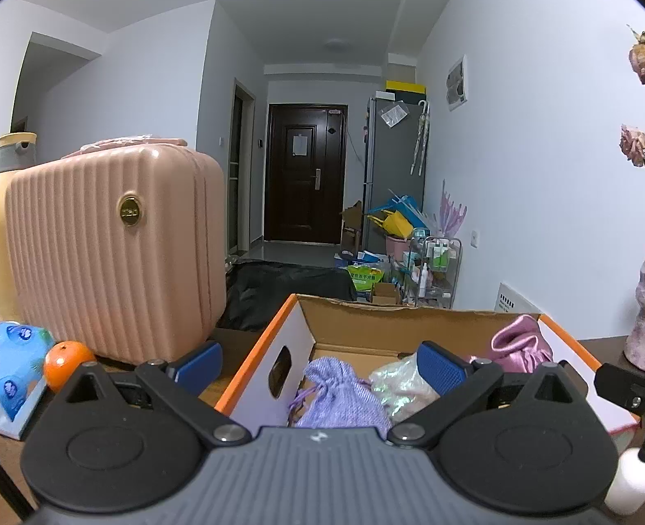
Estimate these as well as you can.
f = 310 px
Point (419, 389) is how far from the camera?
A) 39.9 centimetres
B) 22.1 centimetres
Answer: B)
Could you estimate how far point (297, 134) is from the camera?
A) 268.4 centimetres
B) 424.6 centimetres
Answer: B)
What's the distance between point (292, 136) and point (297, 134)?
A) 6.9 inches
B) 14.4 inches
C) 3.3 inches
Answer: C)
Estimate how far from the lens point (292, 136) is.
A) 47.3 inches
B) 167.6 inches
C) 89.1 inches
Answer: B)
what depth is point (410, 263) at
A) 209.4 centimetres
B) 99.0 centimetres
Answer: A)
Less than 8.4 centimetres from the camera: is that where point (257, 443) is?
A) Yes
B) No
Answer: A)
